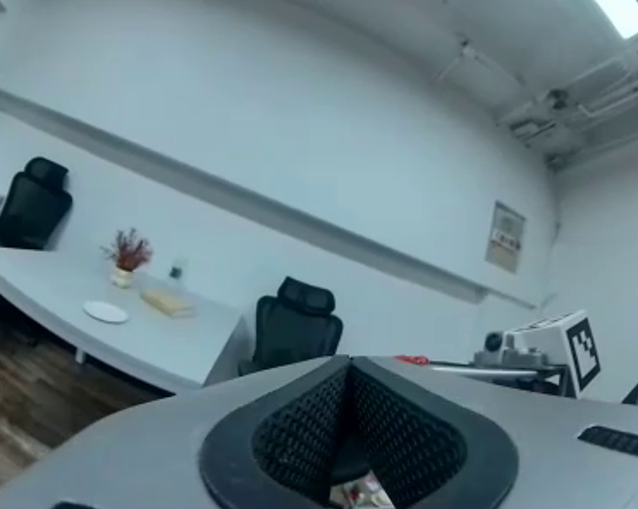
Is pixel column 432, row 141 in front of pixel column 143, row 112, as seen from the camera? Nope
Tell me the distance from the viewpoint to pixel column 162, row 379. A rough figure will do. Reply in plain English. It's about 63 cm away.
For pixel column 322, row 301 and pixel column 460, row 205, which is farther from the camera? Reply in plain English. The farther one is pixel column 460, row 205.
Are the camera and pixel column 363, row 184 separated by more than 80 cm? Yep
Estimate how far from the lens pixel column 200, row 47 is. A rough figure will do. Reply in plain English. Its depth is about 141 cm.
